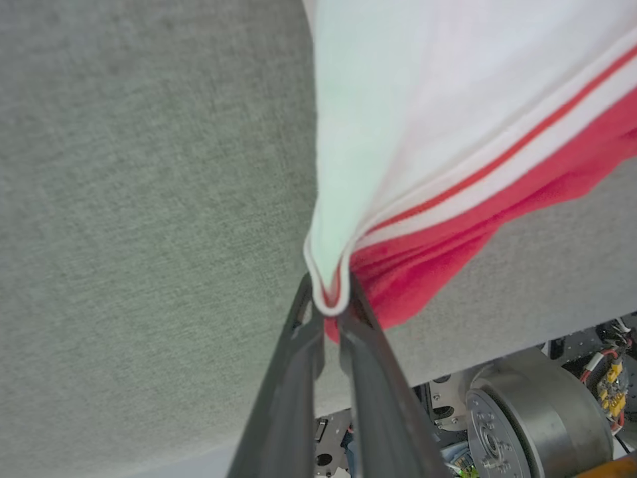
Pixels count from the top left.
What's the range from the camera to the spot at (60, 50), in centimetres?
about 9.2 centimetres
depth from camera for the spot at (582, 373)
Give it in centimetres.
about 44.7 centimetres
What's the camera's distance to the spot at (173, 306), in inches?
about 5.3 inches
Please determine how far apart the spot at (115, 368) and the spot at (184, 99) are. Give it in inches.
about 4.8 inches
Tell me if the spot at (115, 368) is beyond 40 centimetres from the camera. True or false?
false
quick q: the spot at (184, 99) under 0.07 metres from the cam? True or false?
false
